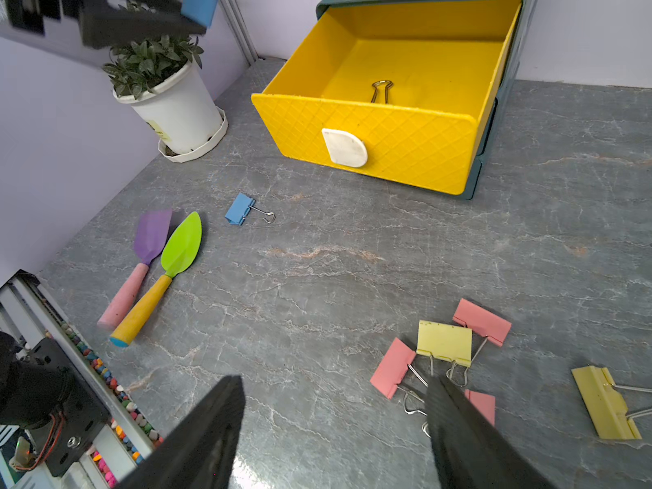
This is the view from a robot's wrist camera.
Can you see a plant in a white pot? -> Yes, there is a leafy plant in a white pot near the wall.
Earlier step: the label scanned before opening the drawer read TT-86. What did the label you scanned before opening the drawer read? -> The label read TT-86.
is point [649, 126] behind point [403, 382] depth-wise -> yes
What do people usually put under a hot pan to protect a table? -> A trivet
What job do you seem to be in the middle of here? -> I seem to be gathering up binder clips and putting them in the open drawer.
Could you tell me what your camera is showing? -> A grey marbled surface holds scattered colorful binder clips, two small trowel-like tools, a potted plant and an open yellow drawer, with black gripper fingers at the bottom edge.
